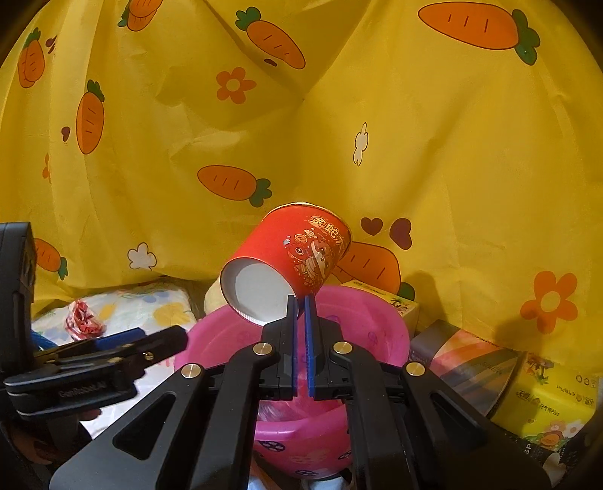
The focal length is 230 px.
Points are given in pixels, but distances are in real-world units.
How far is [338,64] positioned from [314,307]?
0.42 meters

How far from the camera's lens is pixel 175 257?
44.2 centimetres

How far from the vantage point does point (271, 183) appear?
0.51 metres

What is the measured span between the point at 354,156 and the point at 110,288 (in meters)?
0.61

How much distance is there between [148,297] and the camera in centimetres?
40.7

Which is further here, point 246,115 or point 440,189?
point 246,115

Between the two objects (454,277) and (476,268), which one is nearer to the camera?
(476,268)

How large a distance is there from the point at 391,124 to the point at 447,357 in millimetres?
321

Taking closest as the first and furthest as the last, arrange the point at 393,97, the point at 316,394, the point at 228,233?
the point at 316,394 → the point at 393,97 → the point at 228,233

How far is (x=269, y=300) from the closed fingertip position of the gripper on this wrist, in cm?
2.0

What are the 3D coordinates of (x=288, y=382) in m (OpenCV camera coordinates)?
(-0.004, 0.044, 0.066)

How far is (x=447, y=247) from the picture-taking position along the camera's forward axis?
27.3 centimetres

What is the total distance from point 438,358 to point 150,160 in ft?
2.06

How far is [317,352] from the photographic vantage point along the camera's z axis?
77 mm

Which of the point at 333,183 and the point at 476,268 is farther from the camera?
the point at 333,183

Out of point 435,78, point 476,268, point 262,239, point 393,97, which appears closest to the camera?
point 262,239

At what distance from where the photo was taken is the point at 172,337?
129 mm

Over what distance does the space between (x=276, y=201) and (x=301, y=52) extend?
33.9cm

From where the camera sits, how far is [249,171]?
0.49 meters

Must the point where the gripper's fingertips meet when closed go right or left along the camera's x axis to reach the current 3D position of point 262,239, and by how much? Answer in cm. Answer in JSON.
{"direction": "left", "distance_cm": 2.3}

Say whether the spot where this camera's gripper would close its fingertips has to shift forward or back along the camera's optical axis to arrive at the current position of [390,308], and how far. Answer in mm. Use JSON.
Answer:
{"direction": "forward", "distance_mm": 109}

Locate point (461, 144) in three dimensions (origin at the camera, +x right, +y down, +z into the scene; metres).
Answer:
(0.193, -0.122, 0.208)

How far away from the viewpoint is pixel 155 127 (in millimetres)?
401

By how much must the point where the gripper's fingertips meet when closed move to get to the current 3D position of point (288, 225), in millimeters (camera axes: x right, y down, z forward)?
(-9, -50, 19)

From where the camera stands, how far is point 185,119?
1.367ft

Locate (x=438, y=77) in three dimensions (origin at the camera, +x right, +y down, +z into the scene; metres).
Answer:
(0.169, -0.207, 0.189)

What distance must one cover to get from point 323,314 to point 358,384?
10.79 inches
